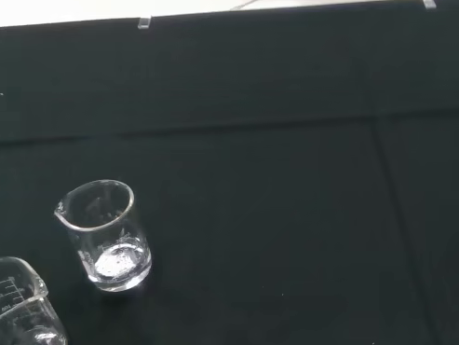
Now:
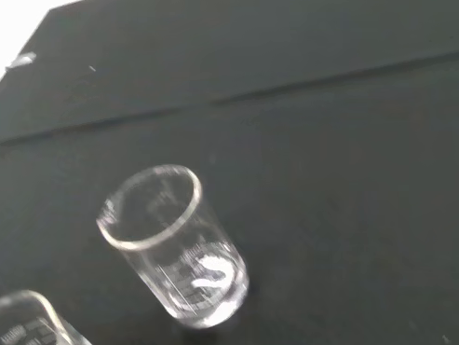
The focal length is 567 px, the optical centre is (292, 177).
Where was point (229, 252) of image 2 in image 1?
[139, 242]
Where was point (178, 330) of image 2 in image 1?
[98, 293]
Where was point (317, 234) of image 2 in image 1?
[201, 233]
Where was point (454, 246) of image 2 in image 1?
[289, 243]
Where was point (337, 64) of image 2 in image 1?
[216, 116]
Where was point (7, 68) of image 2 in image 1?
out of view
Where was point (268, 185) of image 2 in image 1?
[164, 198]
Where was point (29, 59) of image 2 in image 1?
out of view
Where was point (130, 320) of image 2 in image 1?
[59, 288]
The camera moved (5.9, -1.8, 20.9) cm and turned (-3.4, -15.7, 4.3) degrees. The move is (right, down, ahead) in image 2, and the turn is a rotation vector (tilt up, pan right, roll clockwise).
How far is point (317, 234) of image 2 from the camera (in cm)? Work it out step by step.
In image 1: (201, 233)
Lens distortion: small
Corrected for the turn = (201, 233) rotated by (3.4, 15.7, -4.3) degrees = (361, 200)
Parallax in x = 361 − 317 = 44 px
Pixels from centre = 361 − 292 = 69 px
Depth = (focal length × move right − pixels from centre × move ahead) ÷ parallax = (567 × 5.9 − 69 × 20.9) ÷ 44 = (3345.3 − 1442.1) ÷ 44 = 1903.2 ÷ 44 = 43.3 cm
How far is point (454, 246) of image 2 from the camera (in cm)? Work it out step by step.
In image 1: (289, 243)
Lens distortion: small
Corrected for the turn = (289, 243) rotated by (3.4, 15.7, -4.3) degrees = (452, 205)
Parallax in y = 205 − 246 = -41 px
Pixels from centre = 205 − 177 = 28 px
Depth = (focal length × move down − pixels from centre × move ahead) ÷ parallax = (567 × (-1.8) − 28 × 20.9) ÷ (-41) = (-1020.6 − 585.2) ÷ (-41) = -1605.8 ÷ (-41) = 39.2 cm
